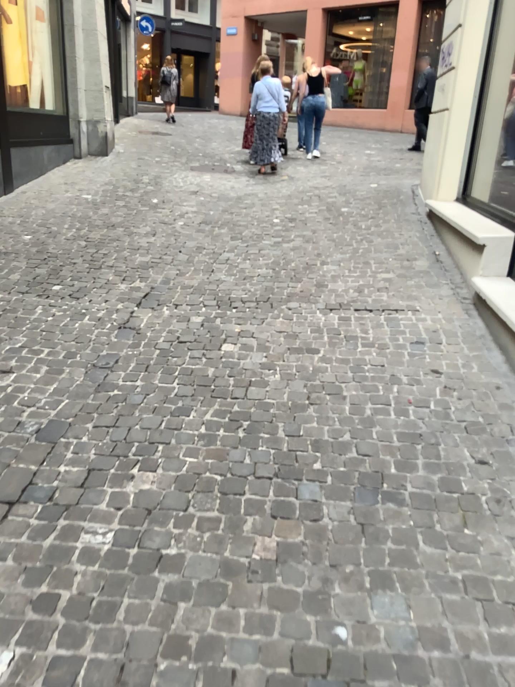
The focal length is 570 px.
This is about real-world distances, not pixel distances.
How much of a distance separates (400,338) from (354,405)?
0.85 m

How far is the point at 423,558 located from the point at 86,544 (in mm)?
1134

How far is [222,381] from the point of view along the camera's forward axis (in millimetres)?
2975

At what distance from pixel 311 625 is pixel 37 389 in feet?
6.06

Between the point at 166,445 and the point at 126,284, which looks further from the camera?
the point at 126,284

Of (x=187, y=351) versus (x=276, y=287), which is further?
(x=276, y=287)

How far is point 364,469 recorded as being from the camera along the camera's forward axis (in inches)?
90.5

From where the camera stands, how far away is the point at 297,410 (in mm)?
2707

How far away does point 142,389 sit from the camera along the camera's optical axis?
2.90 metres

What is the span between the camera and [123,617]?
1649mm

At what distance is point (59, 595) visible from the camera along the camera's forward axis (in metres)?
1.72

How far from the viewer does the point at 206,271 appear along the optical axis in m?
4.54

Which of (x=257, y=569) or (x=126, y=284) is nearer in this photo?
(x=257, y=569)

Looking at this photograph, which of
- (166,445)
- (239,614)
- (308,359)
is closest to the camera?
(239,614)

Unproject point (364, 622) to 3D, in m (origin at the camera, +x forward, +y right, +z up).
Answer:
(1.65, 0.32, -0.84)

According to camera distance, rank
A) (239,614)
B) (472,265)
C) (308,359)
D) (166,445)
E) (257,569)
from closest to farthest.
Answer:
(239,614), (257,569), (166,445), (308,359), (472,265)

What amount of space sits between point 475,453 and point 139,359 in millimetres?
1811

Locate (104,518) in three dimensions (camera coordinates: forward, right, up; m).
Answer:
(2.04, -0.55, -0.66)

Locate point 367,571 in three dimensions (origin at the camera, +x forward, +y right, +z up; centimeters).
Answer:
(183, 36, -76)

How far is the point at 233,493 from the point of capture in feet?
7.11

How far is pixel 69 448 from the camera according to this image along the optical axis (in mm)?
2432

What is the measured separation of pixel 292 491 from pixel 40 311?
92.7 inches

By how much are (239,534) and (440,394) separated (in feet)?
4.49
